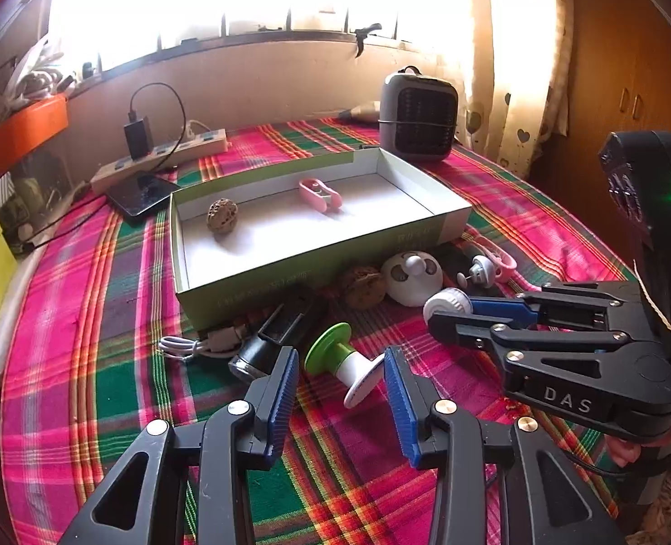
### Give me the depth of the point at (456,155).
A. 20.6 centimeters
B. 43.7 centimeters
B

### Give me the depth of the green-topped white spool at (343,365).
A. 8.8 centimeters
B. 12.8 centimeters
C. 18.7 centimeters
B

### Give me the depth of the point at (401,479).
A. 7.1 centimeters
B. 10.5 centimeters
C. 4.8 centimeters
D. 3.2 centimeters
B

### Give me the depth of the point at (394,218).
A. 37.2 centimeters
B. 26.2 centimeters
B

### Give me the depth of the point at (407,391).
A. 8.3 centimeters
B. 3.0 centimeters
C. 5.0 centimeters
A

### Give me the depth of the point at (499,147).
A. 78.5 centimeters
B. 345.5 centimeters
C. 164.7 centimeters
A

